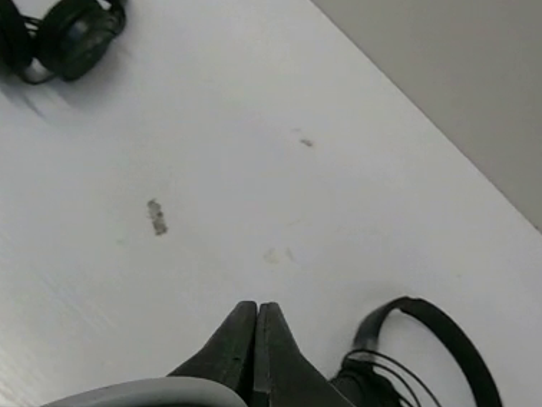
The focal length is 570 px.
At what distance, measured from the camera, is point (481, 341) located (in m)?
0.506

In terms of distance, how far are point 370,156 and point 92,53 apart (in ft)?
0.887

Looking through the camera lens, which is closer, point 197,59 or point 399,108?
point 197,59

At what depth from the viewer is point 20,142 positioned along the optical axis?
1.447 feet

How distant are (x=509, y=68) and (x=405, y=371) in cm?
28.9

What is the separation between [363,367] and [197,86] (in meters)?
0.290

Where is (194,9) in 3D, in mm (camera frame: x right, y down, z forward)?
(-75, -189, 563)

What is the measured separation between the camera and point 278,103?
54.7 cm

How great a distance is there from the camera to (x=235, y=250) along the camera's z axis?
18.22 inches

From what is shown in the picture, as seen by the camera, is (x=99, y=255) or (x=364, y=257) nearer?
(x=99, y=255)

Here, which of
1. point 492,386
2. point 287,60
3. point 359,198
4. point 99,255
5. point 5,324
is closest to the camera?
point 5,324

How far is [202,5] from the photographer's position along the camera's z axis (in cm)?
57.0

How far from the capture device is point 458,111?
579 mm

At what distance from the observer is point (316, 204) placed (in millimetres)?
511

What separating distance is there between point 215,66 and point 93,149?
0.149 m

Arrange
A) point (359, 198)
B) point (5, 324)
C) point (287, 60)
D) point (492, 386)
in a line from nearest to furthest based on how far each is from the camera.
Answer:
point (5, 324) → point (492, 386) → point (359, 198) → point (287, 60)

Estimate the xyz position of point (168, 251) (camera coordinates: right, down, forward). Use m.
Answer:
(-0.080, 0.038, 0.442)

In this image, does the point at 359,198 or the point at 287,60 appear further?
the point at 287,60

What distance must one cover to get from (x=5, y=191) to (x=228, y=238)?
173mm

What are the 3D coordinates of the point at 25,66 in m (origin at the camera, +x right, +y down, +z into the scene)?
(-0.189, -0.105, 0.442)

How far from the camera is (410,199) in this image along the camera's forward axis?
21.70 inches

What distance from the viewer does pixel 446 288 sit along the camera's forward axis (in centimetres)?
51.9

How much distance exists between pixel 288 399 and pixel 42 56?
0.427 meters
